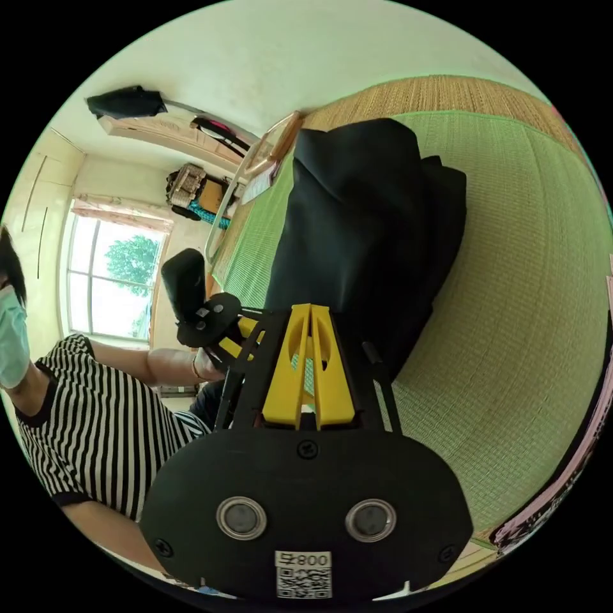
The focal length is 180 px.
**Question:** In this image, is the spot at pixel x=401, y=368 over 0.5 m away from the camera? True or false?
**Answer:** False.

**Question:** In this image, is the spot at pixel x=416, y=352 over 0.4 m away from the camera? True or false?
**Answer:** False.

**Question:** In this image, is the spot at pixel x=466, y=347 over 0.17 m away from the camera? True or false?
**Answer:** True.

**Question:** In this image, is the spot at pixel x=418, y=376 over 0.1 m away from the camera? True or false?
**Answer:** True.

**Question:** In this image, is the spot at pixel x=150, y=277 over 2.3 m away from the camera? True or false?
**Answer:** True.

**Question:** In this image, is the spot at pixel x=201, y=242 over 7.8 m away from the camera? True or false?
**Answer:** False.

